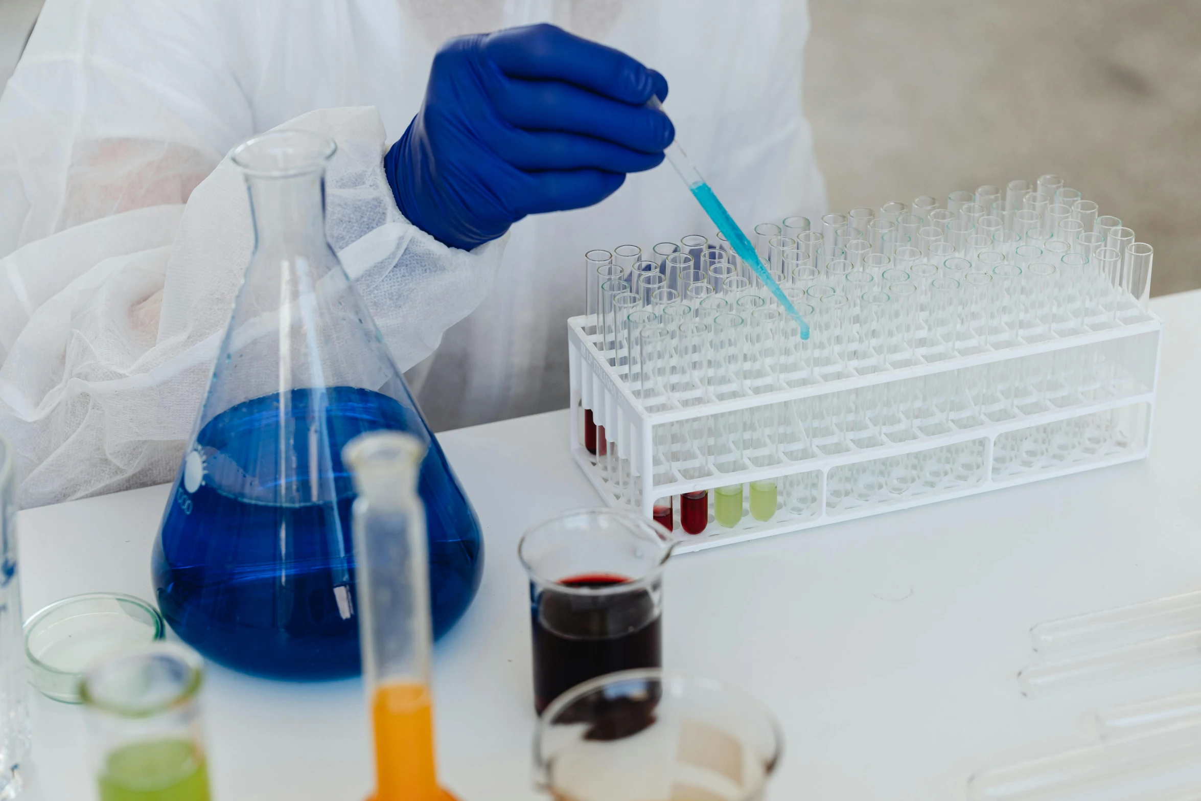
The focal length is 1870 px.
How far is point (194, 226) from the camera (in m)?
1.098
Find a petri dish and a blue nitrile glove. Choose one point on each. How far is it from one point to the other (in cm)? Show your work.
Petri dish: pixel (84, 638), depth ≈ 91.9 cm
Blue nitrile glove: pixel (524, 131), depth ≈ 100.0 cm
Difference in the image plane ≈ 33.6 cm
Depth difference = 100.0 - 91.9 = 8.1 cm
Straight-line distance = sqrt(difference in the image plane^2 + depth difference^2) = sqrt(33.6^2 + 8.1^2) = 34.6 cm
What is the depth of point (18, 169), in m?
1.200
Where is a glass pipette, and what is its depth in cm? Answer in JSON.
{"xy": [725, 221], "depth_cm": 97.0}
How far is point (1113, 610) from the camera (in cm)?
92.5
